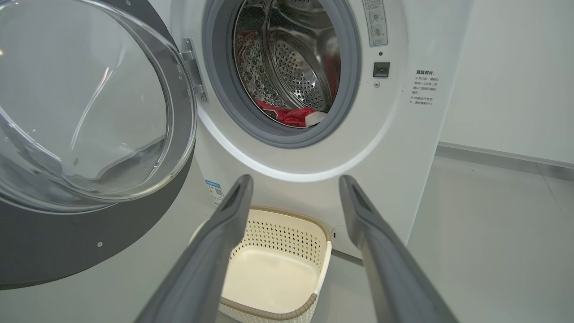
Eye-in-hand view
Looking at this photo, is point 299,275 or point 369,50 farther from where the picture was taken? point 299,275
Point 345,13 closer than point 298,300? Yes
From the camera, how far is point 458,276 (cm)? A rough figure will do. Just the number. 51
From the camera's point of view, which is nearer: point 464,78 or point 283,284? point 283,284
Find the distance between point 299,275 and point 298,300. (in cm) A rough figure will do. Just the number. 6
